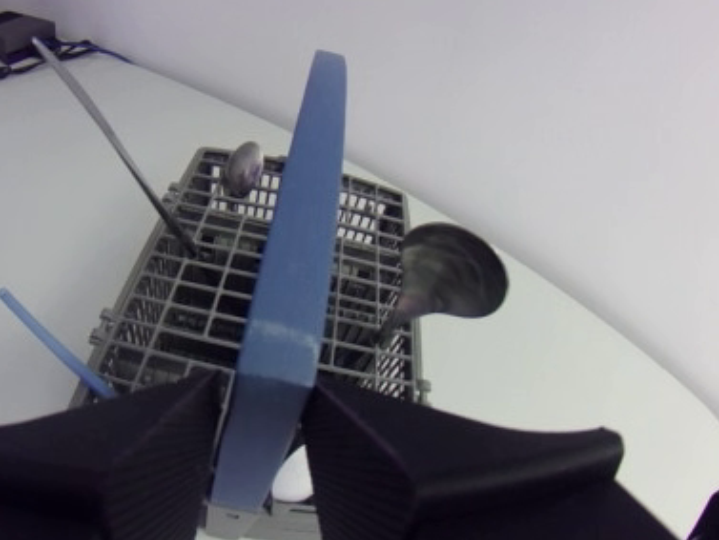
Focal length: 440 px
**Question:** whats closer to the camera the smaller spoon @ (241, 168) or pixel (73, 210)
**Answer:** smaller spoon @ (241, 168)

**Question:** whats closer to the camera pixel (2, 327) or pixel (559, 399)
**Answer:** pixel (2, 327)

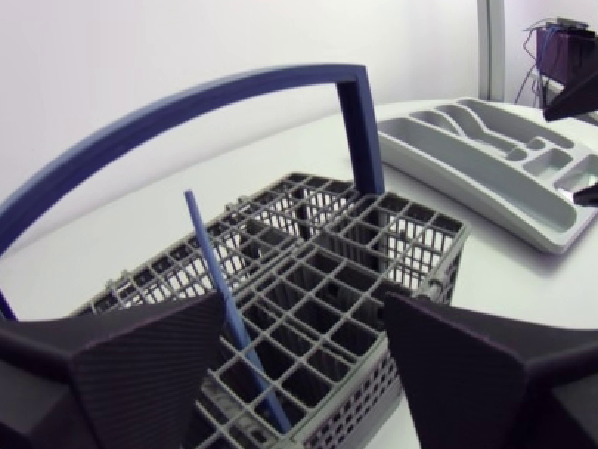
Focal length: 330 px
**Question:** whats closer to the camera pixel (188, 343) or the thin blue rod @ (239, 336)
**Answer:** pixel (188, 343)

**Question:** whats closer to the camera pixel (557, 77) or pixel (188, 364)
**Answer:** pixel (188, 364)

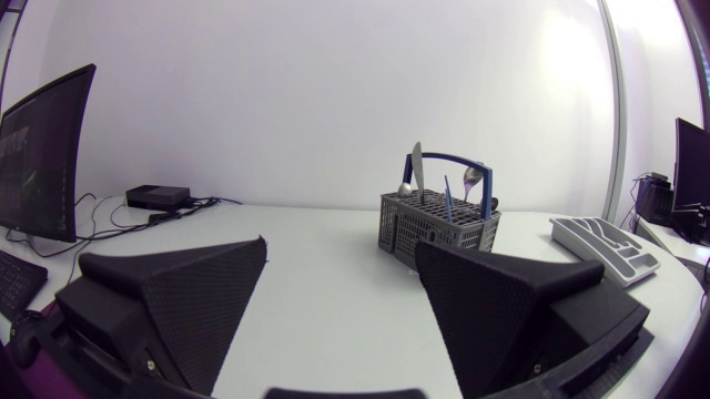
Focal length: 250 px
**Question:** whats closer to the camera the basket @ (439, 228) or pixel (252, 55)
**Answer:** basket @ (439, 228)

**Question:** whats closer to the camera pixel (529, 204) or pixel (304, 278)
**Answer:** pixel (304, 278)

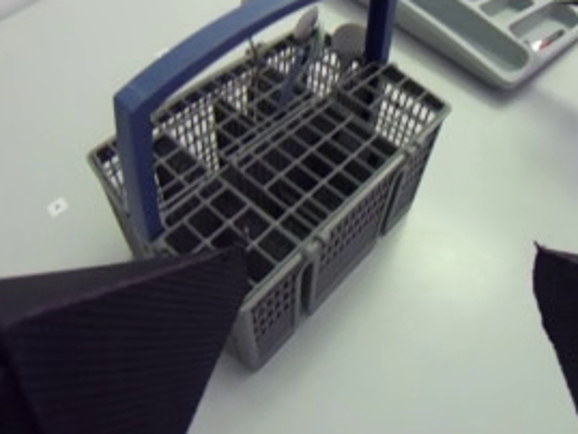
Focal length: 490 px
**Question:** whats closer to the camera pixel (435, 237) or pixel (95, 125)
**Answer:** pixel (435, 237)

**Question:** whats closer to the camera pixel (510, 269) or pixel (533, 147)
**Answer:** pixel (510, 269)

